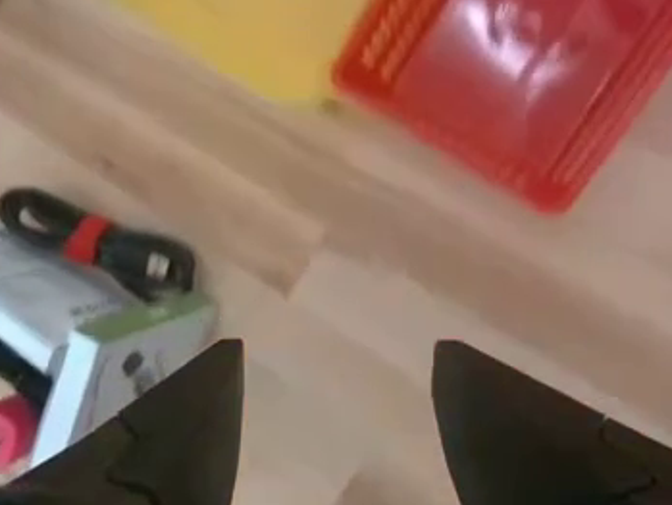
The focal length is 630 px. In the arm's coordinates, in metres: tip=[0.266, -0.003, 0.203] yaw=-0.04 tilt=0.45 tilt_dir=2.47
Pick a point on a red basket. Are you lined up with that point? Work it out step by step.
Red basket: at (542, 6)
Going straight down, the gripper lands at: (463, 251)
Gap right in the picture ≈ 0.031 m
Gap up in the picture ≈ 0.116 m
Picture right, in the arm's axes = (cos(yaw), sin(yaw)) = (cos(-0.04), sin(-0.04)) = (0.999, -0.040)
Picture up, in the arm's axes = (-sin(yaw), cos(yaw)) = (0.040, 0.999)
Move = gap right × picture right + gap up × picture up = 0.031 × (0.999, -0.040) + 0.116 × (0.040, 0.999) = (0.036, 0.115) m
New position = tip + move = (0.266, -0.003) + (0.036, 0.115) = (0.302, 0.112) m
Distance to move = √(0.036² + 0.115²) = 0.121 m
Lined up (within 0.02 m)? 0.121 ≥ 0.02, so no
